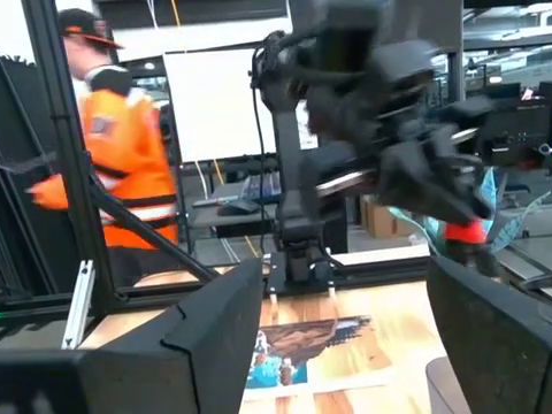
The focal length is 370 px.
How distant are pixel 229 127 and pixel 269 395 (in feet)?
9.049

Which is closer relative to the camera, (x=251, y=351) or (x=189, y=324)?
(x=189, y=324)

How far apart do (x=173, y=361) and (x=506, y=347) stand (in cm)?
5.8

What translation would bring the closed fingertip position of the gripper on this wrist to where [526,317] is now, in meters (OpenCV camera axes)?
(0.024, 0.002, -0.044)

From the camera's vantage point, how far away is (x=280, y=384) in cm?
45.0

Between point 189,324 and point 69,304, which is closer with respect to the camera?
point 189,324

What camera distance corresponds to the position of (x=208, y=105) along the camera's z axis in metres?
2.999

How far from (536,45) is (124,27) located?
145.60 inches

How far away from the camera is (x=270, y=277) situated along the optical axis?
71.1 cm

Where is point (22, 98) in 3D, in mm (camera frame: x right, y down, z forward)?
(-1683, -727, 2642)

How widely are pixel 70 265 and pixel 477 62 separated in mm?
3872

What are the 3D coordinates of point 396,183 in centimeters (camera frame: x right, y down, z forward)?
(9.8, -1.9, 29.3)

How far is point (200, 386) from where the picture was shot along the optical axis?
2.49 inches

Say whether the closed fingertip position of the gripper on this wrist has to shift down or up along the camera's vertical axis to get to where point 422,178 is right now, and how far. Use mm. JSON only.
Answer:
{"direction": "up", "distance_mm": 41}

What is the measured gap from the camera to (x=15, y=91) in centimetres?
260.0

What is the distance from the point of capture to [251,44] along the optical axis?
123.17 inches

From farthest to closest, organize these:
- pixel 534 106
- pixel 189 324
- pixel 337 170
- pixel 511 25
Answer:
pixel 511 25 → pixel 534 106 → pixel 337 170 → pixel 189 324

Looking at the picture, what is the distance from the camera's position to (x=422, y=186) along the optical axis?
0.938 ft

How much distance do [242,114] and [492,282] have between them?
119.62 inches

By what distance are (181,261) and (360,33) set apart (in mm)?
508

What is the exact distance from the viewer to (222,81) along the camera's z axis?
2.958 meters

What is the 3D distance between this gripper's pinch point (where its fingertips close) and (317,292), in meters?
0.587

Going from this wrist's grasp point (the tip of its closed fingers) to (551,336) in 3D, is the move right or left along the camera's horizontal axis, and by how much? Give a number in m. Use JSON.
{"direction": "right", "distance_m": 0.023}

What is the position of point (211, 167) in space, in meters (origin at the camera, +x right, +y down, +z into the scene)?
(-0.528, -0.331, 3.154)

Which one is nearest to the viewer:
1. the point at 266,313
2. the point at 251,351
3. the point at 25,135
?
the point at 251,351

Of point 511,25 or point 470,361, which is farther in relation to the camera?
point 511,25

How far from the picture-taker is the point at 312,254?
0.702 m
